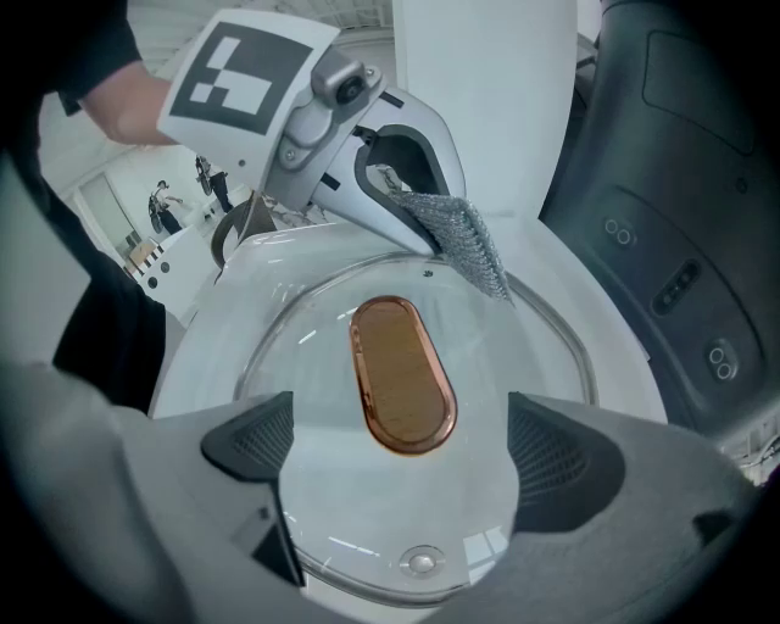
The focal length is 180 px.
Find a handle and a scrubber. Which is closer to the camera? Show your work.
Handle: pixel (401, 372), depth ≈ 7.3 cm
Scrubber: pixel (469, 245), depth ≈ 11.1 cm
Depths: 7.3 < 11.1
Closer to the camera: handle
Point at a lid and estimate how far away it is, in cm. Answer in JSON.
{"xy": [500, 355], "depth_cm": 15.4}
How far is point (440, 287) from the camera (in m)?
0.209
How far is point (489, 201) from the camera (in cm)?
25.5
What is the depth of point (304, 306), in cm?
19.7
